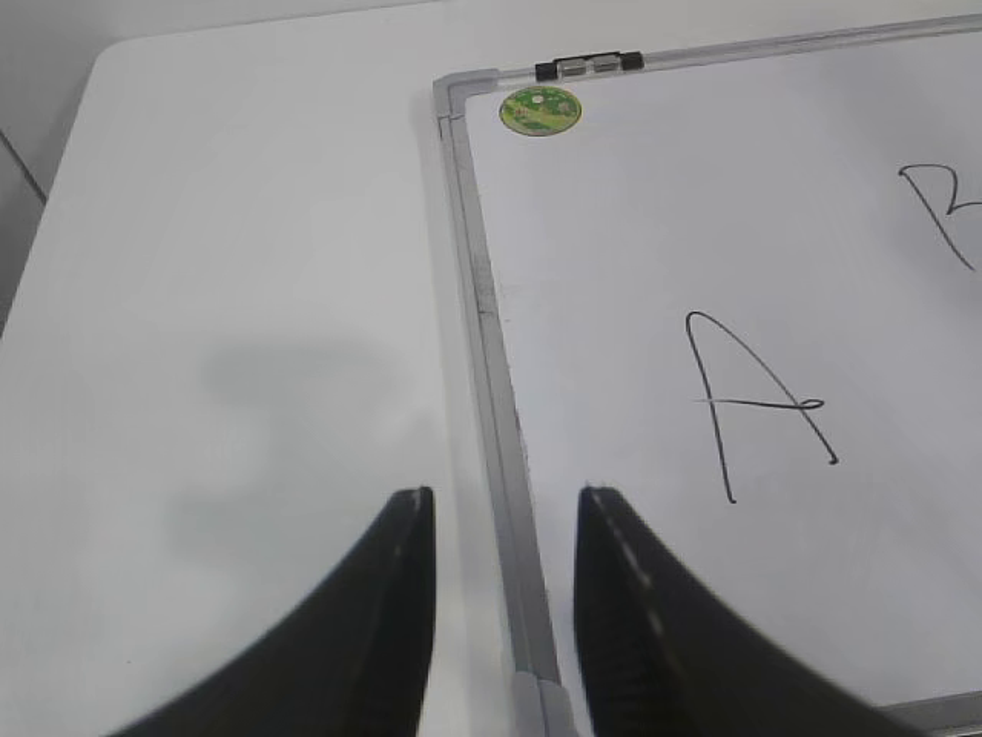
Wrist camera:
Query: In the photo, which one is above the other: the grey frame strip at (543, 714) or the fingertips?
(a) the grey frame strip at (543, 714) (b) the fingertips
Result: (b)
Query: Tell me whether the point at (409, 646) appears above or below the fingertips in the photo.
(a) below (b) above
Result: (a)
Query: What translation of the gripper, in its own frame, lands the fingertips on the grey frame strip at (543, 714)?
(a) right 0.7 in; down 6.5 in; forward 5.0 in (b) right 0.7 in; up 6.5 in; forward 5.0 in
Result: (a)
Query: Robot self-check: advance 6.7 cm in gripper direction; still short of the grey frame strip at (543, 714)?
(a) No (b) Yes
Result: (b)
